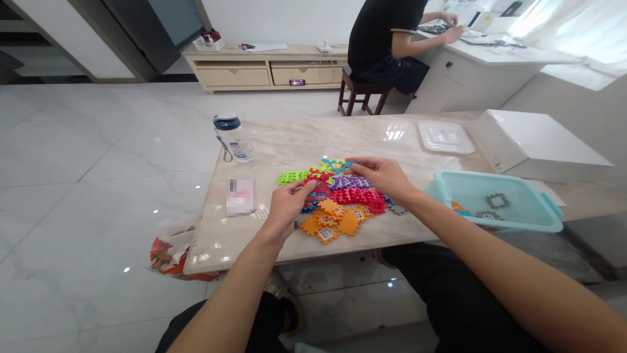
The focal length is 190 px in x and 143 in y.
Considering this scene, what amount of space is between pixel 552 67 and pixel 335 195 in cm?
133.3

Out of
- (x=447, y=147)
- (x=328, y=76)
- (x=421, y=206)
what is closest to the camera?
(x=421, y=206)

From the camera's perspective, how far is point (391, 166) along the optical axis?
1.129 ft

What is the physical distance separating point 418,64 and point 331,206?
1217 millimetres

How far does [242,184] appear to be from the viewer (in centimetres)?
59.5

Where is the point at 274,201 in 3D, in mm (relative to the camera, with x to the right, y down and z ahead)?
(-71, 60, 369)

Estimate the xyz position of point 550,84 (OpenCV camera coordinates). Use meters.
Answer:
(1.257, -0.642, 0.880)

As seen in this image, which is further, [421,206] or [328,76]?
[328,76]

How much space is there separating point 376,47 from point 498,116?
2.452 ft

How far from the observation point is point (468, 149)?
71.2 centimetres

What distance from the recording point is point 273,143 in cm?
72.0

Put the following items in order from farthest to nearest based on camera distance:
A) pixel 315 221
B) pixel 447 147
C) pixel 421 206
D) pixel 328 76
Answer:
pixel 328 76, pixel 447 147, pixel 315 221, pixel 421 206

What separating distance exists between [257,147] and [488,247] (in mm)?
678

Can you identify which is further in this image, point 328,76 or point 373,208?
point 328,76

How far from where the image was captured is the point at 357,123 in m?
0.813

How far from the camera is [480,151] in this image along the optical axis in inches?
27.83

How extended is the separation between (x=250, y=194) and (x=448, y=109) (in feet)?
3.870

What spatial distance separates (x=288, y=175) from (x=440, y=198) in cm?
41.7

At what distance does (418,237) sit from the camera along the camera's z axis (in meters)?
0.503

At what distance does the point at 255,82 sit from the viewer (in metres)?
1.673

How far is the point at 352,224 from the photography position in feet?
1.648

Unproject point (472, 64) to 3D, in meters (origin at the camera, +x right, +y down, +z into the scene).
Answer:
(0.707, -0.655, 0.743)

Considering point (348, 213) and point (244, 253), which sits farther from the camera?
point (348, 213)
